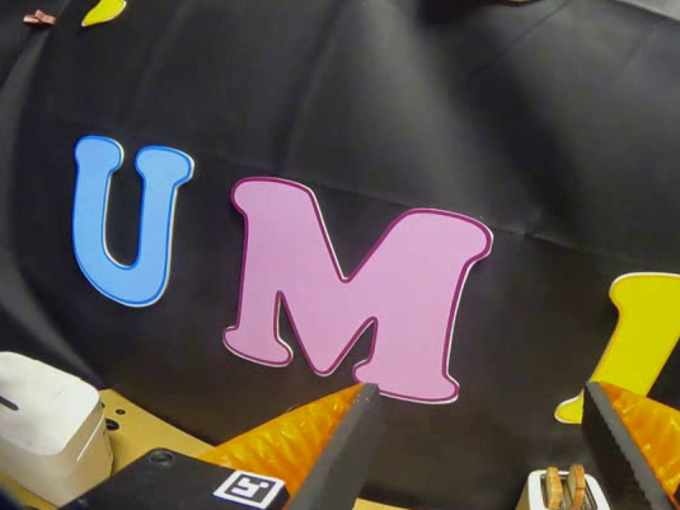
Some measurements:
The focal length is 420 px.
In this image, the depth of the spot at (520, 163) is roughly 46.0 cm.
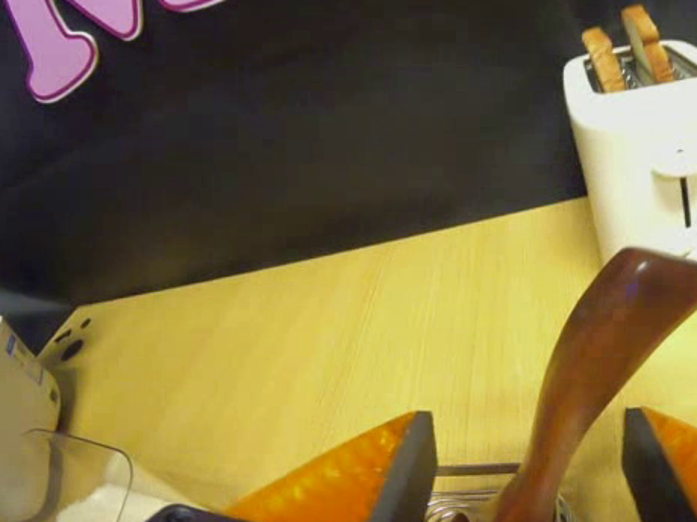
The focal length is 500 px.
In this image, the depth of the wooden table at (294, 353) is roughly 46.7 cm.
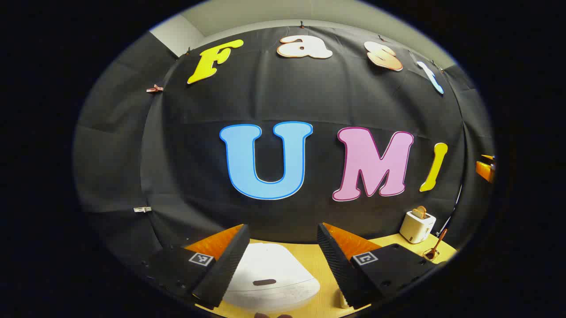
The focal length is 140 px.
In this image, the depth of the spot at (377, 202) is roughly 48.2 cm.
